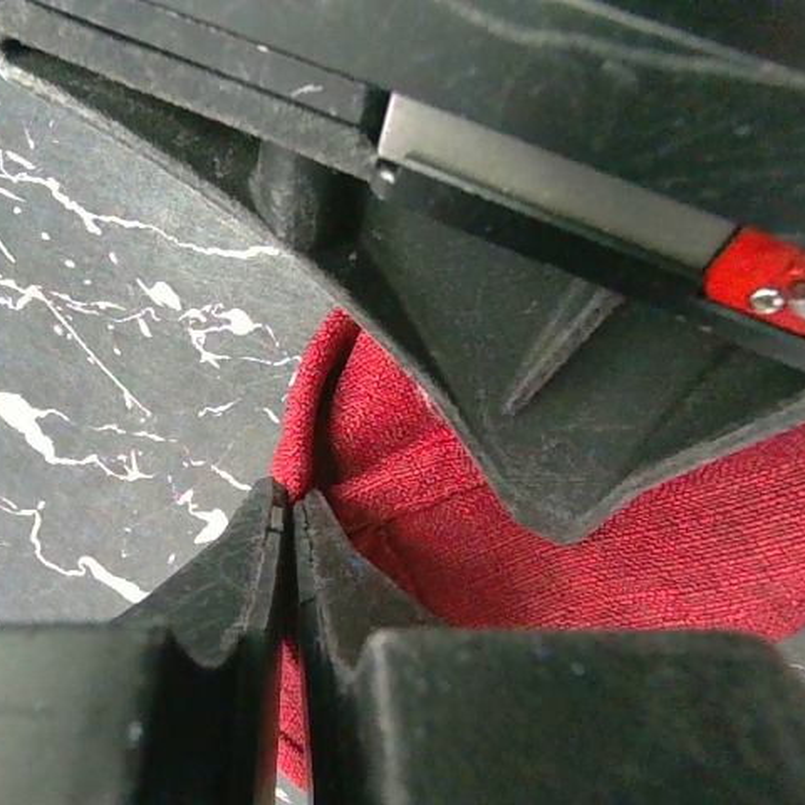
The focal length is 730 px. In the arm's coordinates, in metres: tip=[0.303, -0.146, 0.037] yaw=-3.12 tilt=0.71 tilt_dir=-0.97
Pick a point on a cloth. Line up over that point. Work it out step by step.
Cloth: pixel (790, 527)
Spot straight below the gripper: (337, 454)
Error right in the picture ≈ 0.088 m
Error up in the picture ≈ 0.008 m (measured parallel to the ground, though from here the point appears below the landing spot)
Picture right, in the arm's axes = (cos(yaw), sin(yaw)) = (cos(-3.12), sin(-3.12)) = (-1.000, -0.022)
Picture up, in the arm's axes = (-sin(yaw), cos(yaw)) = (0.022, -1.000)
Move = error right · picture right + error up · picture up = 0.088 · (-1.000, -0.022) + 0.008 · (0.022, -1.000) = (-0.088, -0.010) m
New position = tip + move = (0.303, -0.146) + (-0.088, -0.010) = (0.215, -0.156) m
Distance to move = √((-0.088)² + (-0.010)²) = 0.089 m
Lined up already (within 0.02 m)? 0.089 ≥ 0.02, so no
